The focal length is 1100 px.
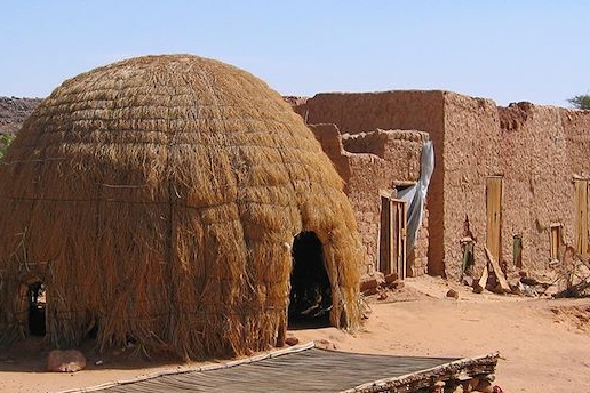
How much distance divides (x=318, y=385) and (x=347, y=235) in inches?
144

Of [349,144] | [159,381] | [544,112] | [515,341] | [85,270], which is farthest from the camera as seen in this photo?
[544,112]

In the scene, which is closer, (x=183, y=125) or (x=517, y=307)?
(x=183, y=125)

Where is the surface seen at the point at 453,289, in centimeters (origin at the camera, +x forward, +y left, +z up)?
(1583, -226, -133)

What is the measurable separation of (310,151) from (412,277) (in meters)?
4.99

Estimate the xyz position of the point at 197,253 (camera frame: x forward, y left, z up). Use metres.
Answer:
(10.71, 0.96, -0.55)

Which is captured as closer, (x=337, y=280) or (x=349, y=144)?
(x=337, y=280)

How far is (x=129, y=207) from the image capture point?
35.3 ft

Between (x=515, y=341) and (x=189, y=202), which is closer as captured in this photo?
(x=189, y=202)

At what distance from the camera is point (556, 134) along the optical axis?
20692mm

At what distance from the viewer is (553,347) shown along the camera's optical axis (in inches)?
505

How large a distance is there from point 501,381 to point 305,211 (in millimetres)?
2594

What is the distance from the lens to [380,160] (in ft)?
50.1

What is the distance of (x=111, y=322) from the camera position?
1075 cm

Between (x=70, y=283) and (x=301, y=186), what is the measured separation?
8.47 feet

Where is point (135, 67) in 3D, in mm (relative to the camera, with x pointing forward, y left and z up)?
(12055, 1758, 1419)

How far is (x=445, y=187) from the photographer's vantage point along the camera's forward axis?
54.9 feet

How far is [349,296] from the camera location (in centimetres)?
1237

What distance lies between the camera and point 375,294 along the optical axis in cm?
1461

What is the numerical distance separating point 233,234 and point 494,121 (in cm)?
875

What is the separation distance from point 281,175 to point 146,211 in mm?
1490

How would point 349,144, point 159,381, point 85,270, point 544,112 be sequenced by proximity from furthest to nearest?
point 544,112, point 349,144, point 85,270, point 159,381

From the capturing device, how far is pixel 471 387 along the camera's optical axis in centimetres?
1007
